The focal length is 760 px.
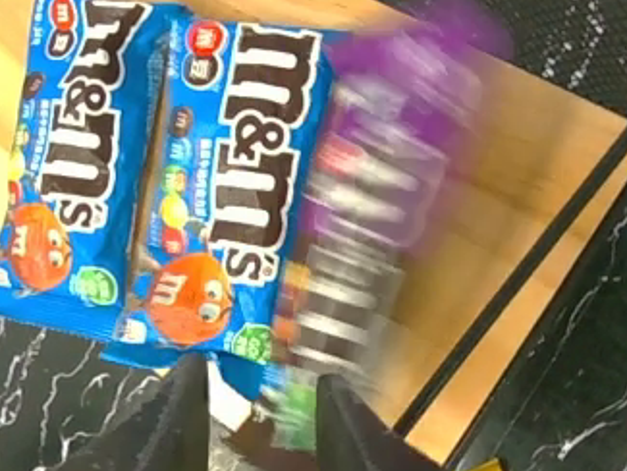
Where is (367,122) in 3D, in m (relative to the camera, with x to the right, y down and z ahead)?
(0.016, -0.034, 0.237)

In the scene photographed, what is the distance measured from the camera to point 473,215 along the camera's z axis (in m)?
0.24

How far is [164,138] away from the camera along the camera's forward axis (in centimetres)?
25.4

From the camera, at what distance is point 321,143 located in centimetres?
24.2

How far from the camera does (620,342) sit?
1.245 ft

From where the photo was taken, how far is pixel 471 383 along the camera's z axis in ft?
0.77

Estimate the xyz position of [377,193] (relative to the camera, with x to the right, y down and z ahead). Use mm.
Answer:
(19, -12, 235)

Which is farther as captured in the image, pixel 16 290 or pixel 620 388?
pixel 620 388

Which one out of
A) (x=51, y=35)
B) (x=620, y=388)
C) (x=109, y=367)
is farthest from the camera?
(x=109, y=367)

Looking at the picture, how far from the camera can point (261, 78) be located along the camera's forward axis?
245 mm

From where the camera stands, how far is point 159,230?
251 millimetres

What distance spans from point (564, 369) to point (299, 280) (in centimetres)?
20.8

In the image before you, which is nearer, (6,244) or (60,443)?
(6,244)

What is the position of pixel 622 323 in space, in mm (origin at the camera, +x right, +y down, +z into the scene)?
(152, 44, 380)

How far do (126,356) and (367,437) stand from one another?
17.0 centimetres

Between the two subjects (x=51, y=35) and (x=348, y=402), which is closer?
(x=348, y=402)

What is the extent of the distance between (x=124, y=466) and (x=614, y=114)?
0.20 m

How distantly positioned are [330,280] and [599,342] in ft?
0.67

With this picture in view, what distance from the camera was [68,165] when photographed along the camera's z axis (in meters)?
0.26

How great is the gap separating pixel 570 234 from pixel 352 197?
0.218 ft

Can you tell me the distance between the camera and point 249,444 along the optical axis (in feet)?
0.78

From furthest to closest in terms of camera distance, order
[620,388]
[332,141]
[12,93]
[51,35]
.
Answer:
[620,388] → [12,93] → [51,35] → [332,141]

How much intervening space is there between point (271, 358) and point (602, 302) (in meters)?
0.22
